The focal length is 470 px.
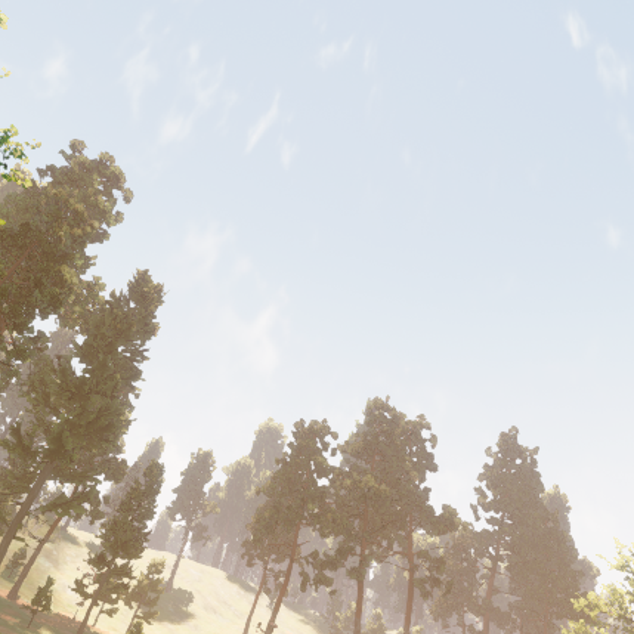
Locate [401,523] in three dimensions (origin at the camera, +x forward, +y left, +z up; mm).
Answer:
(54516, -10018, -25043)

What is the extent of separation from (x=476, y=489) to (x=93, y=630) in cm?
5543

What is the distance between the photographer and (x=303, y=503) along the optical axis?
167 feet

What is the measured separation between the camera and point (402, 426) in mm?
64423

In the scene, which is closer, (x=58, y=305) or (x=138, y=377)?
(x=58, y=305)

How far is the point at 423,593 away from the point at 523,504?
2428 cm

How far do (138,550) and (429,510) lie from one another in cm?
3422

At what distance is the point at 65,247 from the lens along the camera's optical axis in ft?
130

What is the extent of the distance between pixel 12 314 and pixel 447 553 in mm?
67693

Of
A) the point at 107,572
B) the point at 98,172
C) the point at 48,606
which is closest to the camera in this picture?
the point at 48,606

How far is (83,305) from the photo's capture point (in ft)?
139

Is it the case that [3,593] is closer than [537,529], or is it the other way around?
[3,593]

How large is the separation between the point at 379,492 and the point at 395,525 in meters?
9.28

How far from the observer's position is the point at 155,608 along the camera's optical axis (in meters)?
64.3

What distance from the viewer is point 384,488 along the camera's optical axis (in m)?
51.9

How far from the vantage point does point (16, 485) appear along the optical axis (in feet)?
125

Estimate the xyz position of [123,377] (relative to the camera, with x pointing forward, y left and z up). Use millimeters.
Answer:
(43545, 18350, -6040)

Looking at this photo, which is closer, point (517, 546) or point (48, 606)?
point (48, 606)

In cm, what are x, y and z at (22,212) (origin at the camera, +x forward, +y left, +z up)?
(4519, 2812, 963)

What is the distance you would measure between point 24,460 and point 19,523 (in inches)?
197

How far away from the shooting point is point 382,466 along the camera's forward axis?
206 feet

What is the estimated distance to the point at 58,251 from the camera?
39053mm

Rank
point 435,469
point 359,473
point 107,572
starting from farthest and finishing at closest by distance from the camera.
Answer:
1. point 435,469
2. point 359,473
3. point 107,572
